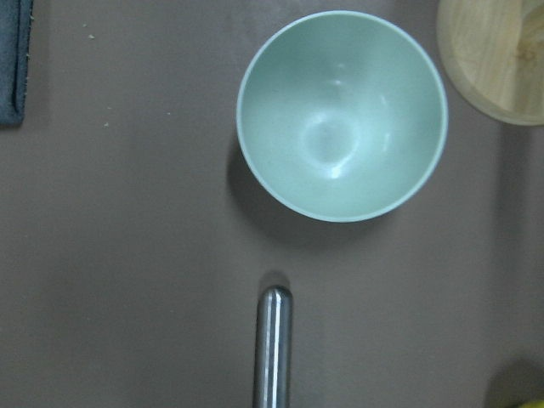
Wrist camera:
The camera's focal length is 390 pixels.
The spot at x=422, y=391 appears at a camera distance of 30 cm.
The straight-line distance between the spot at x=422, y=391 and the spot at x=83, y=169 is 31 cm.
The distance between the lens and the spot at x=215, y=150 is 30 cm.
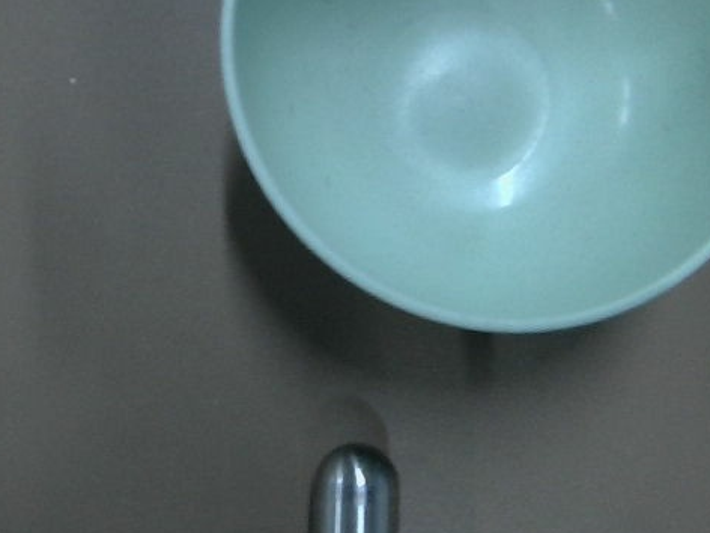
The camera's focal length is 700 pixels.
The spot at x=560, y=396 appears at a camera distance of 22 cm.
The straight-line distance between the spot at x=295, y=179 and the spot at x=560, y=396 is 11 cm.
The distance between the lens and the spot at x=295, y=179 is 18 cm.
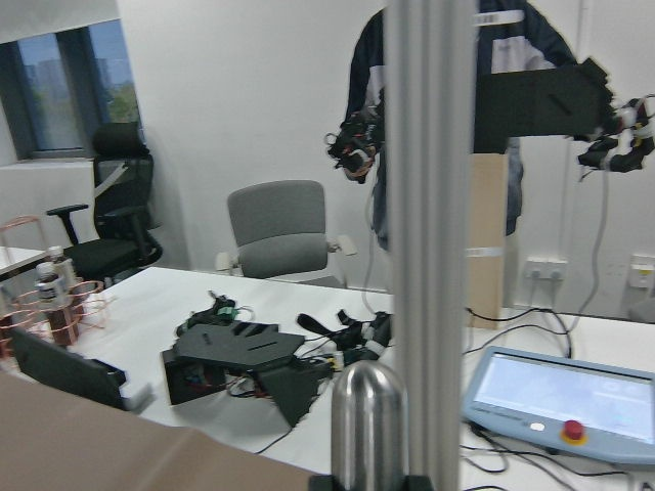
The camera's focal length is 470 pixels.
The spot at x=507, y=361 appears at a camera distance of 90 cm.
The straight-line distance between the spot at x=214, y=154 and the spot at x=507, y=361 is 231 cm.
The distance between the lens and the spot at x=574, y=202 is 216 cm.
